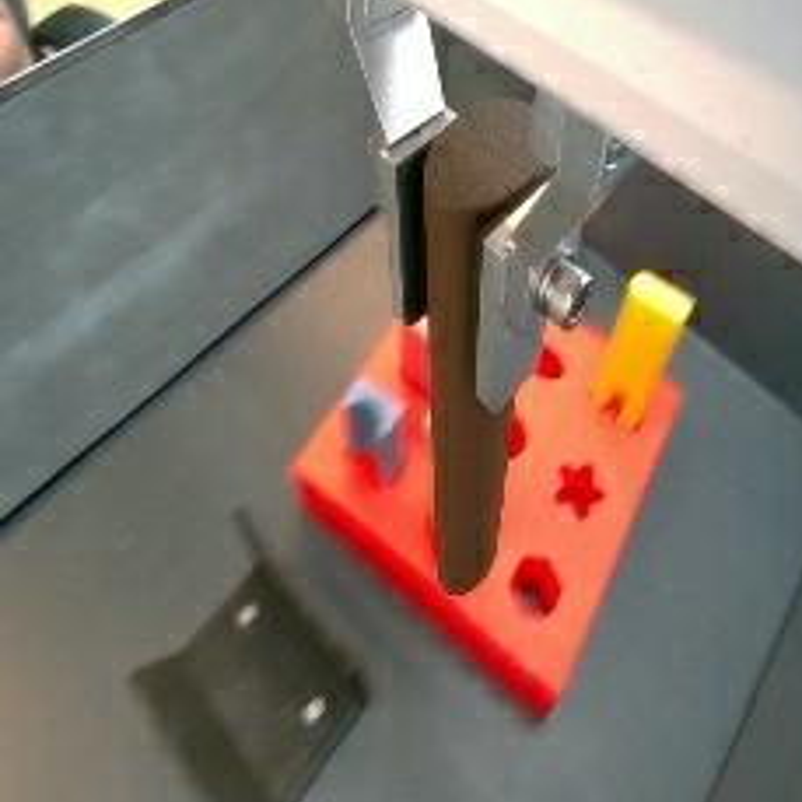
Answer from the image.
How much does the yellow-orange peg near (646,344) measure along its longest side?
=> ~9.9 cm
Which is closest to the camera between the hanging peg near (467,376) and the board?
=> The hanging peg
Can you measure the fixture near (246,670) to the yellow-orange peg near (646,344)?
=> ~33.6 cm
